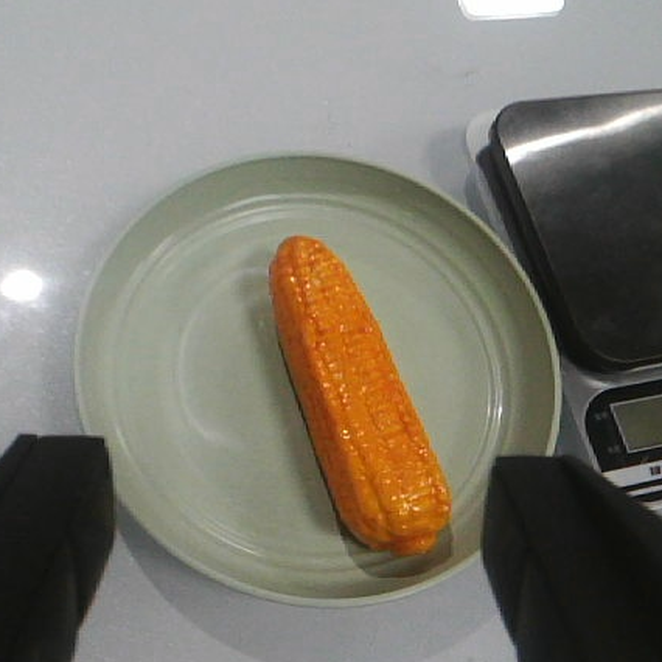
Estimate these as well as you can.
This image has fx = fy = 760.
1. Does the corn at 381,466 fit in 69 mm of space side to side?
yes
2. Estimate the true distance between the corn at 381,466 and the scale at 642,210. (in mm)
183 mm
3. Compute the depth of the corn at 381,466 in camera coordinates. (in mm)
273 mm
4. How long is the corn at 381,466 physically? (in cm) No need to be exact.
13 cm
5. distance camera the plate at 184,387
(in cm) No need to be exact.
31 cm
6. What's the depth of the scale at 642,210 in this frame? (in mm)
353 mm
